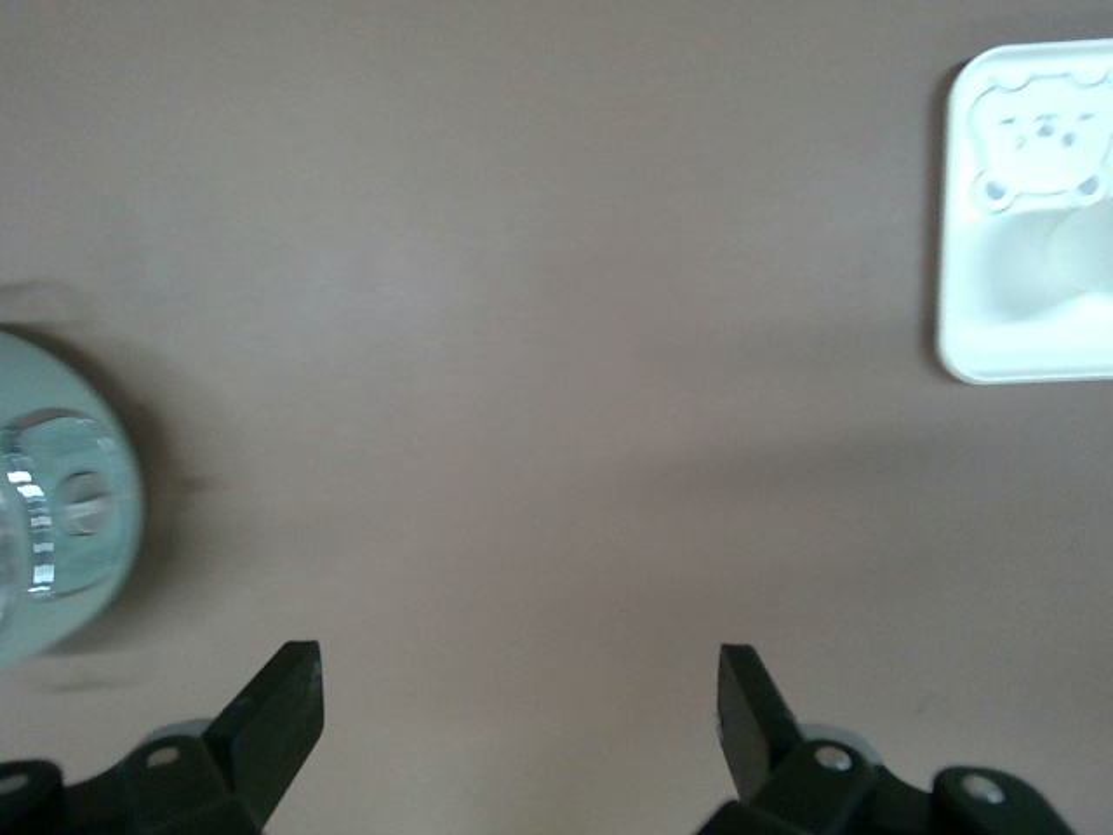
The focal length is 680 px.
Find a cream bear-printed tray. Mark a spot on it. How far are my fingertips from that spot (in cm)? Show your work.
Where the fingertips would meet: at (519, 680), depth ≈ 16.4 cm
Cream bear-printed tray: at (1026, 260), depth ≈ 46.7 cm
Forward = object depth − fingertip depth = 46.7 − 16.4 = 30.3 cm
Right of the fingertips ≈ 33.5 cm
Down from the fingertips ≈ -17.8 cm
Distance = √(forward² + right² + down²) = √(30.3² + 33.5² + (-17.8)²) = 48.6 cm
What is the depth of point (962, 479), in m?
0.50
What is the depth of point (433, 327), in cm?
49.1
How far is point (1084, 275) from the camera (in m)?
0.47
